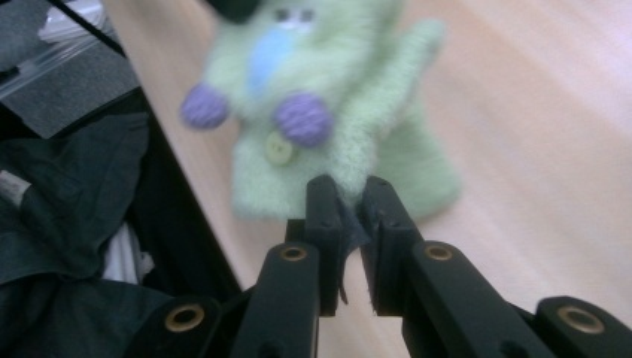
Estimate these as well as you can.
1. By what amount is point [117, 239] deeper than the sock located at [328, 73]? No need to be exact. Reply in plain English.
How much farther point [117, 239] is than the sock located at [328, 73] from the camera: 18 cm.
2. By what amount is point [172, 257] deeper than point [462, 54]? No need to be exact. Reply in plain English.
How much farther point [172, 257] is than point [462, 54] from the camera: 7 cm.
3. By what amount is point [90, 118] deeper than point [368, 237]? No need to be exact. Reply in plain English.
How much farther point [90, 118] is than point [368, 237] from the camera: 34 cm.
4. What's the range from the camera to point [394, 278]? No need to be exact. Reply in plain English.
Along the camera's viewing axis, point [394, 278] is 8 cm out.
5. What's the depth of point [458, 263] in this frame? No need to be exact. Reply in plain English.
Along the camera's viewing axis, point [458, 263] is 6 cm out.
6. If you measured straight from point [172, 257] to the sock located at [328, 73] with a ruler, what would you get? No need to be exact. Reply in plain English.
Point [172, 257] and the sock located at [328, 73] are 22 cm apart.
